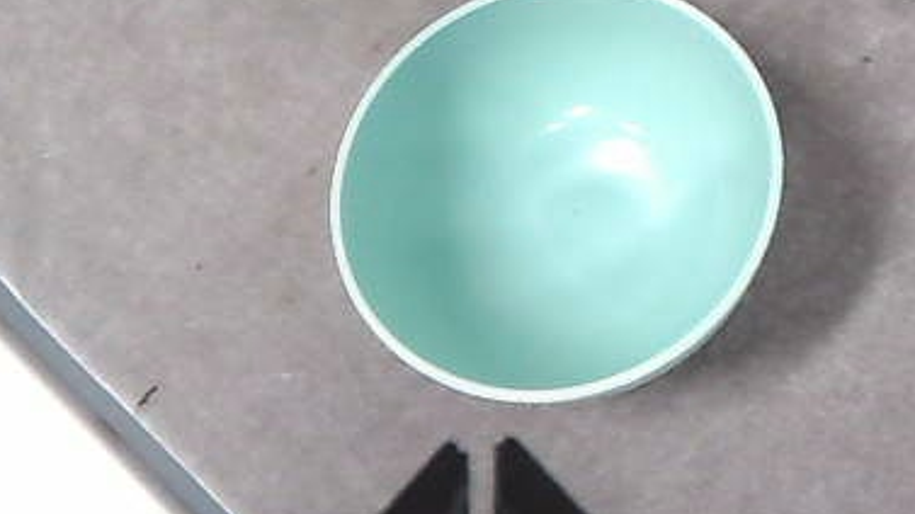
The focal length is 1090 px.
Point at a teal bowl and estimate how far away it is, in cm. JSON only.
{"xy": [557, 175], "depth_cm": 33.7}
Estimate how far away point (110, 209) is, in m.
0.39
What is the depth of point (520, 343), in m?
0.32
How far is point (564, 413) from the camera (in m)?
0.32
